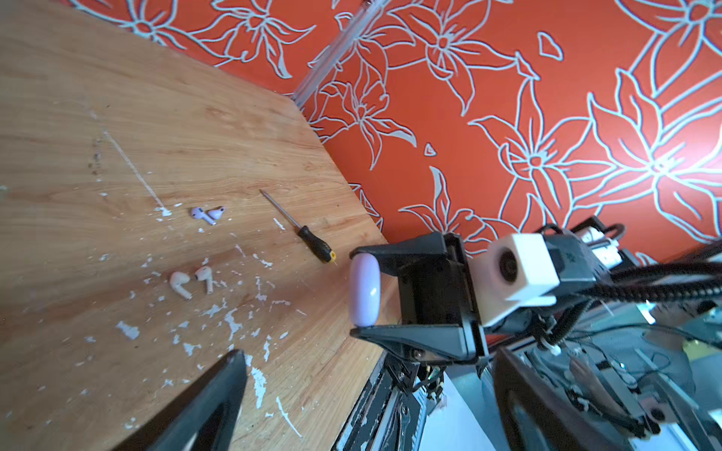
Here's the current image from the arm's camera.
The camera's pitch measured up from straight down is 65°.
